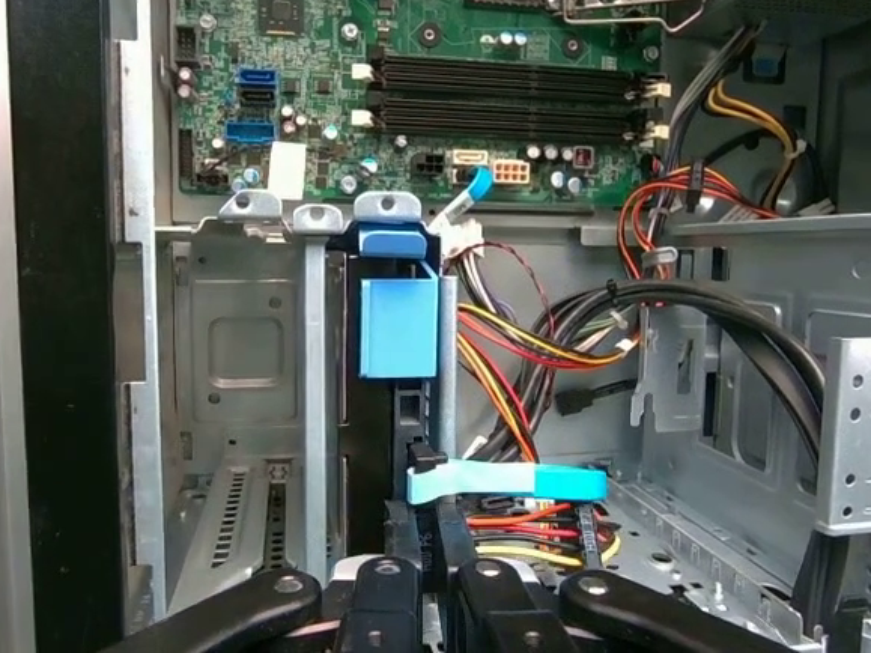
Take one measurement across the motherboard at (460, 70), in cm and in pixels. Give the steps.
True size ≈ 24.2 cm
Endpoints: (172, 70), (656, 70)
Size in pixels = 656 - 172 = 484 px
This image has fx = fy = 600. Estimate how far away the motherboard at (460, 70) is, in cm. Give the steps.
Depth = focal length · true size / size in pixels = 600 · 24.2 / 484 = 30.0 cm
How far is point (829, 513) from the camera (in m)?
0.178
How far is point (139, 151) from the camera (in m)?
0.133
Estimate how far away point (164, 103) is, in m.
0.256
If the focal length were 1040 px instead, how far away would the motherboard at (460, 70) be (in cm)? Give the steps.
Depth = focal length · true size / size in pixels = 1040 · 24.2 / 484 = 52.0 cm
